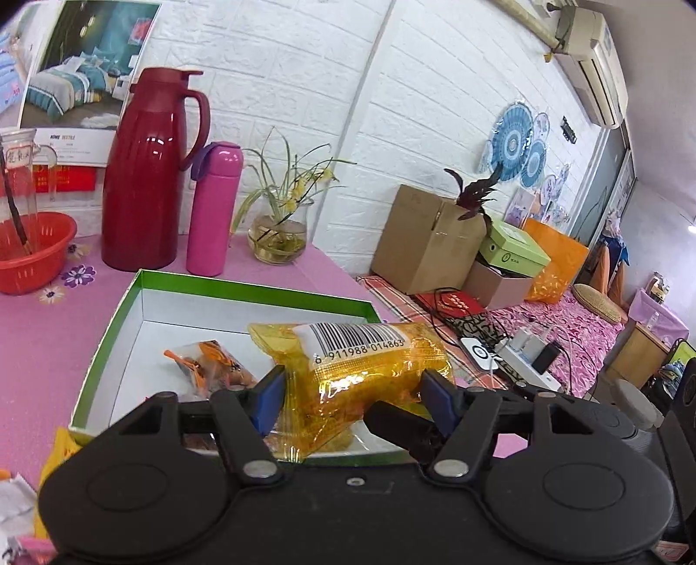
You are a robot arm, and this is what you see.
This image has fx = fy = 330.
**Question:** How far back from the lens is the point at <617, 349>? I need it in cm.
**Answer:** 192.5 centimeters

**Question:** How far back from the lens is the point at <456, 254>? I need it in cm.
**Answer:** 84.0 centimeters

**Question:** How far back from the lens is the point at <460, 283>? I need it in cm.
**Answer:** 92.7 centimeters

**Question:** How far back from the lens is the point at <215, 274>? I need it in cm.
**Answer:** 47.1 centimeters

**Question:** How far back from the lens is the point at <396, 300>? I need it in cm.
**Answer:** 77.1 centimeters

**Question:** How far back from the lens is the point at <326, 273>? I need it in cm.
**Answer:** 60.0 centimeters

